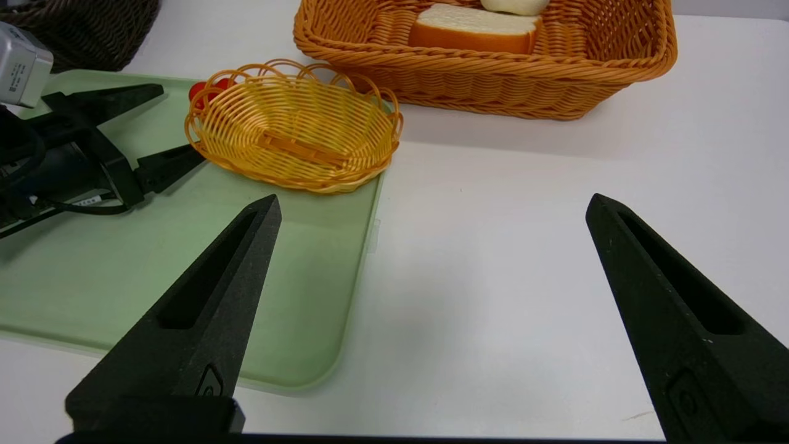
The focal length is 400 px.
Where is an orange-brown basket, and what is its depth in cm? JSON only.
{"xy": [606, 41], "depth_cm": 37.1}
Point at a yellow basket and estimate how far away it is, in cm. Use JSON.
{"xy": [288, 128], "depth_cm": 36.8}
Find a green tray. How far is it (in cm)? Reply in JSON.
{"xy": [89, 266], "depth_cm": 33.3}
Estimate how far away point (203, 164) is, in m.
0.375
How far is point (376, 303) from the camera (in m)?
0.305
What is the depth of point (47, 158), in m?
0.289
